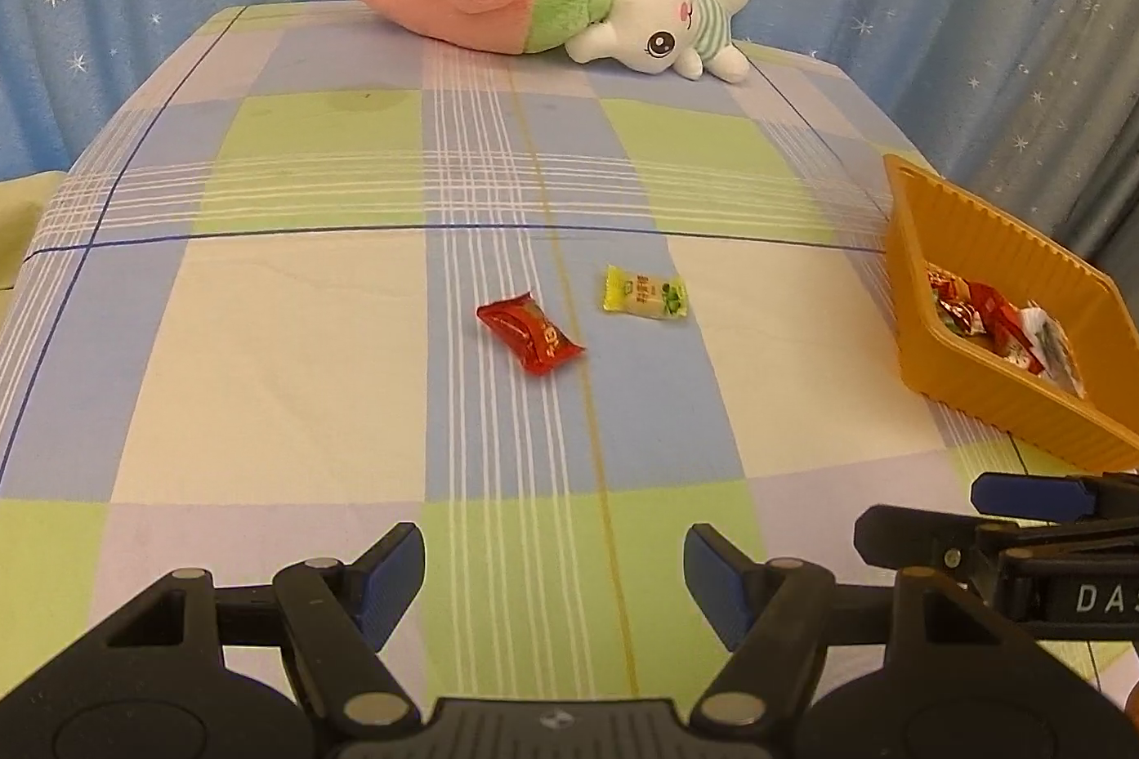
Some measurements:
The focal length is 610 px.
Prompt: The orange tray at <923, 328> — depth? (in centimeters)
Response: Estimated at 28.6 cm.

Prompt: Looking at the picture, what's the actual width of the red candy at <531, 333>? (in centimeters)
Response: 2.5 cm wide.

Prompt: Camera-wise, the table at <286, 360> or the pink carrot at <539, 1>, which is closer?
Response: The table is in front.

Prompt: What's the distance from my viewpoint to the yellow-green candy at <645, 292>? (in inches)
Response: The camera is 13.0 in from the yellow-green candy at <645, 292>.

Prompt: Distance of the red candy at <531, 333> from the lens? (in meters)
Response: It's 0.291 m away.

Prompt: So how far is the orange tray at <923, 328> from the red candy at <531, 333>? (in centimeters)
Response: Straight line: 21.0 cm.

